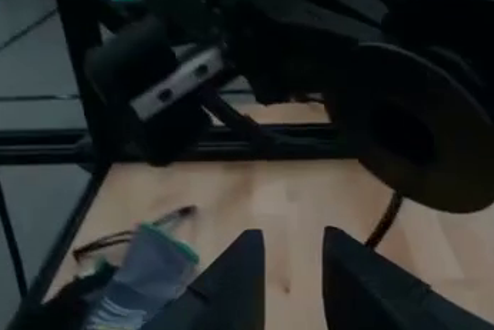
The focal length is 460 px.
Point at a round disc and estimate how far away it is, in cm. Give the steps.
Position in the image: (413, 123)
Opposite edges: (350, 70), (493, 199)
Span in the image = √((493 - 350)² + (199 - 70)²) = 193 px
Actual span ≈ 6.0 cm
Distance = focal length × actual span / span in the image = 460 × 6.0 / 193 = 14.3 cm
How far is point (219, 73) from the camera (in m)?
0.214
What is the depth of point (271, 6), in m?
0.184
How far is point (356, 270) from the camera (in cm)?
8.0
